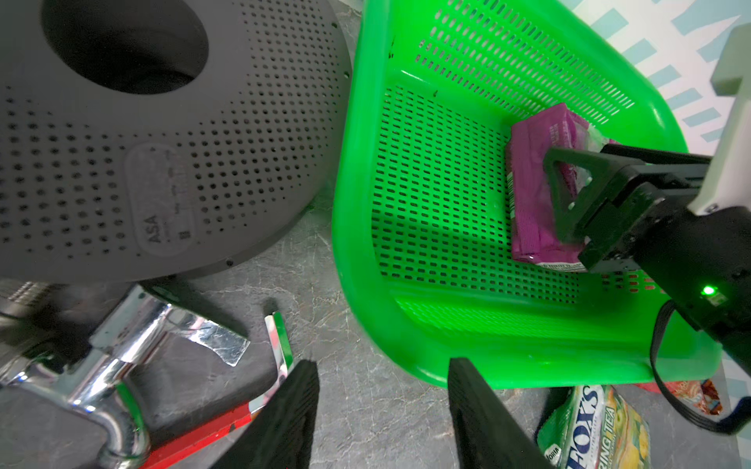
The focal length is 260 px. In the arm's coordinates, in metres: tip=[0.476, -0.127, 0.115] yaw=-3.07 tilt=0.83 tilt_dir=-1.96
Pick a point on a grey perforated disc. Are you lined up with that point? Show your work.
Grey perforated disc: pixel (173, 108)
Going straight down, the gripper lands at: (315, 340)
Error right in the image ≈ -0.084 m
Error up in the image ≈ 0.103 m
Image right, in the arm's axes = (cos(yaw), sin(yaw)) = (cos(-3.07), sin(-3.07)) = (-0.997, -0.072)
Image up, in the arm's axes = (-sin(yaw), cos(yaw)) = (0.072, -0.997)
Move = error right × image right + error up × image up = -0.084 × (-0.997, -0.072) + 0.103 × (0.072, -0.997) = (0.091, -0.097) m
Goal = tip + move = (0.476, -0.127) + (0.091, -0.097) = (0.567, -0.224) m
Length of the move = √(0.091² + (-0.097)²) = 0.133 m
Lined up (within 0.02 m)? 0.133 ≥ 0.02, so no
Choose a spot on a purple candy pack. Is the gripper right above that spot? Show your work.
Purple candy pack: pixel (556, 127)
Going straight down, the gripper lands at: (315, 340)
Error right in the image ≈ 0.205 m
Error up in the image ≈ 0.175 m
Image right, in the arm's axes = (cos(yaw), sin(yaw)) = (cos(-3.07), sin(-3.07)) = (-0.997, -0.072)
Image up, in the arm's axes = (-sin(yaw), cos(yaw)) = (0.072, -0.997)
Move = error right × image right + error up × image up = 0.205 × (-0.997, -0.072) + 0.175 × (0.072, -0.997) = (-0.192, -0.189) m
Goal = tip + move = (0.476, -0.127) + (-0.192, -0.189) = (0.284, -0.316) m
Length of the move = √((-0.192)² + (-0.189)²) = 0.269 m
Lined up (within 0.02 m)? 0.269 ≥ 0.02, so no
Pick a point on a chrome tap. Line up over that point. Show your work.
Chrome tap: pixel (84, 386)
Going straight down, the gripper lands at: (315, 340)
Error right in the image ≈ -0.109 m
Error up in the image ≈ -0.009 m
Image right, in the arm's axes = (cos(yaw), sin(yaw)) = (cos(-3.07), sin(-3.07)) = (-0.997, -0.072)
Image up, in the arm's axes = (-sin(yaw), cos(yaw)) = (0.072, -0.997)
Move = error right × image right + error up × image up = -0.109 × (-0.997, -0.072) + (-0.009) × (0.072, -0.997) = (0.108, 0.017) m
Goal = tip + move = (0.476, -0.127) + (0.108, 0.017) = (0.584, -0.110) m
Length of the move = √(0.108² + 0.017²) = 0.109 m
Lined up before the move (within 0.02 m)? 0.109 ≥ 0.02, so no
